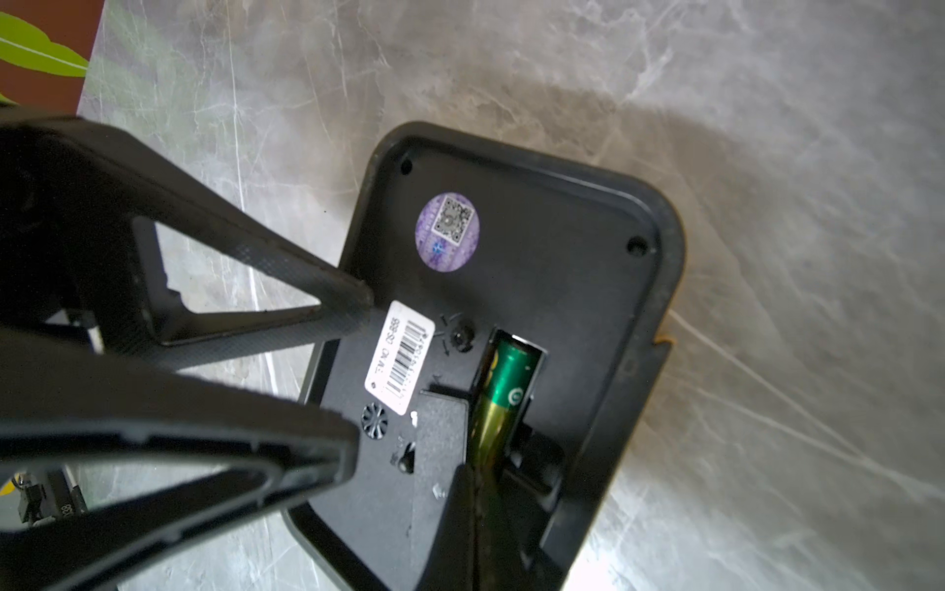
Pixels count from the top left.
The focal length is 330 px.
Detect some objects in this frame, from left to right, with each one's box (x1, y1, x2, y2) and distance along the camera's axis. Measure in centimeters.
black plastic device: [285, 123, 685, 590]; 8.8 cm
green battery: [468, 330, 543, 469]; 9.5 cm

